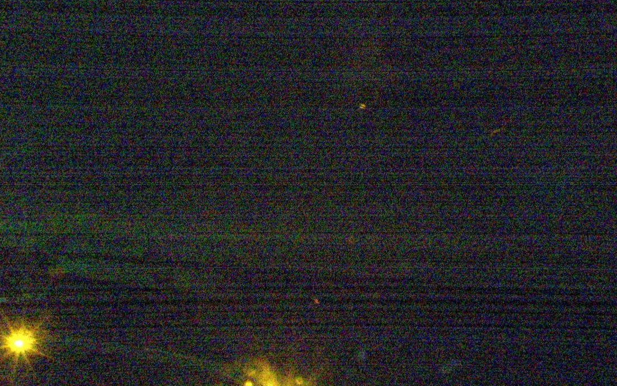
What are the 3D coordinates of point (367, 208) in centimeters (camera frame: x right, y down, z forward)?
(20, 5, 182)

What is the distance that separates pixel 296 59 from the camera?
6.57 ft

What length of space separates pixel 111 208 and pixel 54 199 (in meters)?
0.44

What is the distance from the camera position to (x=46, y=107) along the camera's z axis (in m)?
2.79

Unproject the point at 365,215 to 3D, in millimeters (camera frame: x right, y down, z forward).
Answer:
(179, 66, 1709)

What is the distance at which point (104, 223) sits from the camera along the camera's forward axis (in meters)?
2.56

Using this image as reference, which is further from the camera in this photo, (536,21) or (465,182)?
(536,21)

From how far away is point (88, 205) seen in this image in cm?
262

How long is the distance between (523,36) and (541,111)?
20 cm

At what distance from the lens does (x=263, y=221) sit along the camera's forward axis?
2.09 m

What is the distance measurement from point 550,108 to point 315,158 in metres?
0.76

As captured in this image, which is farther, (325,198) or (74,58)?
(74,58)

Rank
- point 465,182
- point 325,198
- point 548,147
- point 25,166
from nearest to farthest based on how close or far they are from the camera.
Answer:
1. point 548,147
2. point 465,182
3. point 325,198
4. point 25,166

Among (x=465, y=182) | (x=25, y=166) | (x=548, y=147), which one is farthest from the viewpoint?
(x=25, y=166)

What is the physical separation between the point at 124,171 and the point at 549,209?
1.71 m

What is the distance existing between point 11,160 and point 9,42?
61 centimetres

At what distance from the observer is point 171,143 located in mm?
2208

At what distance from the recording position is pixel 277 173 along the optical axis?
6.64 feet

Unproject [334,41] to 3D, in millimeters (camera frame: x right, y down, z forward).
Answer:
(90, -505, 1916)

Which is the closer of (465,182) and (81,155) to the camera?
(465,182)

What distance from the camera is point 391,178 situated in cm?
164

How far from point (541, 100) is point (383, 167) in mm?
550

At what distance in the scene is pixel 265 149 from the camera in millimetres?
2074
